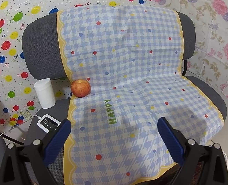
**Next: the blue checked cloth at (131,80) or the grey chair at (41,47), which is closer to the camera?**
The grey chair

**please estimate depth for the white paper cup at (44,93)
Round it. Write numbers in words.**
Fourteen inches

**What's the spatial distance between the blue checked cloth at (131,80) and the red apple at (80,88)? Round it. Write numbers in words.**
Nine inches

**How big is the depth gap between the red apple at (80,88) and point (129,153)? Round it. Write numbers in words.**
Seven inches

